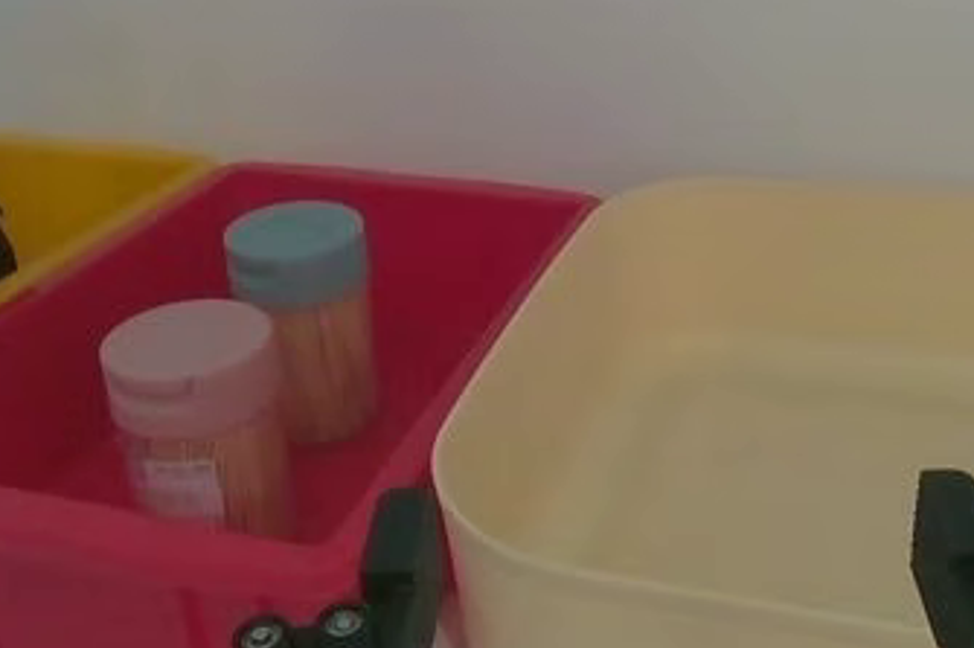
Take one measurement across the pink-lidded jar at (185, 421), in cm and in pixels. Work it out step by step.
Physical span: about 4.4 cm
Opposite edges: (120, 427), (276, 415)
Span in pixels = sqrt((276 - 120)^2 + (427 - 415)^2) = 156 px
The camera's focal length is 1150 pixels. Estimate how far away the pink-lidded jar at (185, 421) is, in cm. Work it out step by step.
Distance = focal length * physical span / span in pixels = 1150 * 4.4 / 156 = 32.4 cm
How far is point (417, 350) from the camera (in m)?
0.494
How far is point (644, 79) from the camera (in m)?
0.514
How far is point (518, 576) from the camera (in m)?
0.261
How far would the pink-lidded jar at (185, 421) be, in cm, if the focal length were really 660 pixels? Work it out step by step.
Distance = focal length * physical span / span in pixels = 660 * 4.4 / 156 = 18.6 cm
